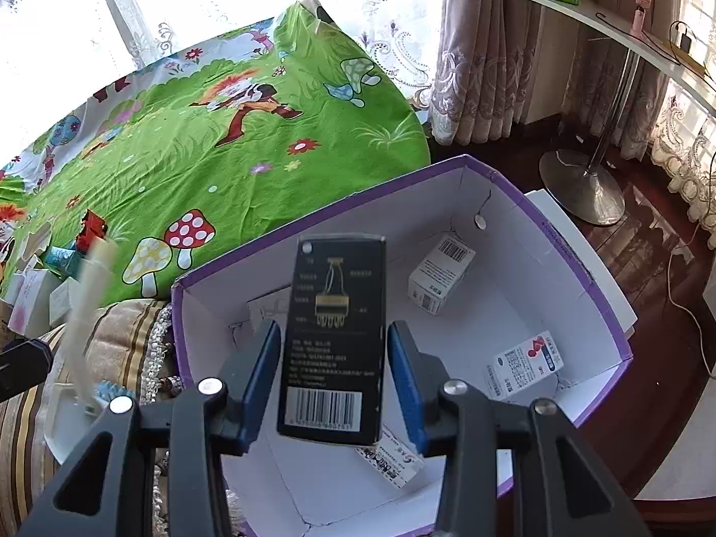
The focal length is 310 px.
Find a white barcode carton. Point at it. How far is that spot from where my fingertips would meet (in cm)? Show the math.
Where the fingertips would meet: pixel (337, 331), depth ≈ 12.9 cm
White barcode carton: pixel (441, 270), depth ≈ 29.4 cm
Forward = object depth - fingertip depth = 29.4 - 12.9 = 16.5 cm
Right of the fingertips ≈ 10.3 cm
Down from the fingertips ≈ -1.2 cm
Straight-line distance = √(forward² + right² + down²) = √(16.5² + 10.3² + (-1.2)²) = 19.5 cm
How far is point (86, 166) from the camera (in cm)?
44.6
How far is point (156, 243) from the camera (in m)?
0.283
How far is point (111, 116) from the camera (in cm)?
55.2
